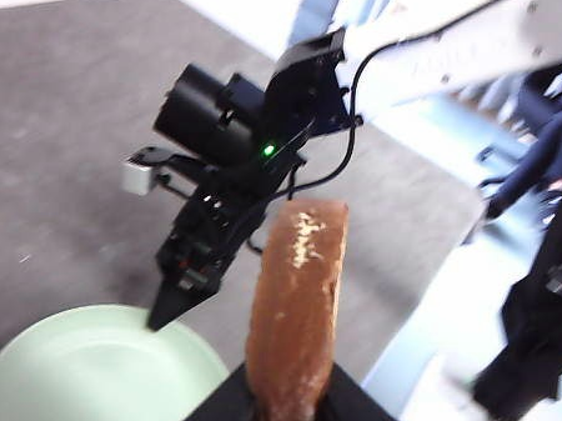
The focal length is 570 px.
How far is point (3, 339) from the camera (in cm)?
49.0
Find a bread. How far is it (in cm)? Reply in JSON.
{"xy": [294, 315], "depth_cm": 10.1}
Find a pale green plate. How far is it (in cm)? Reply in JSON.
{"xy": [88, 386], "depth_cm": 47.8}
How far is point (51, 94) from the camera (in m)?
0.77
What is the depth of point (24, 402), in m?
0.45
